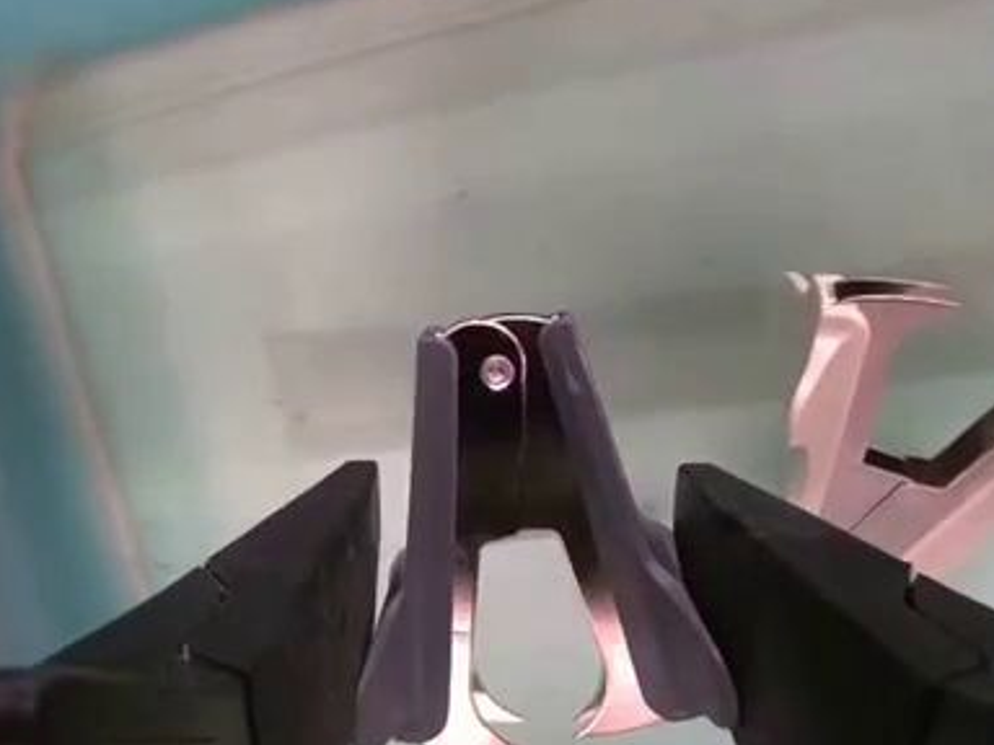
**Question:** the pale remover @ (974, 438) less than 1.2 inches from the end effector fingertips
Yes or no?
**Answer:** No

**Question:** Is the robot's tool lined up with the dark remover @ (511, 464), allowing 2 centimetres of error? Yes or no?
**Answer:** Yes

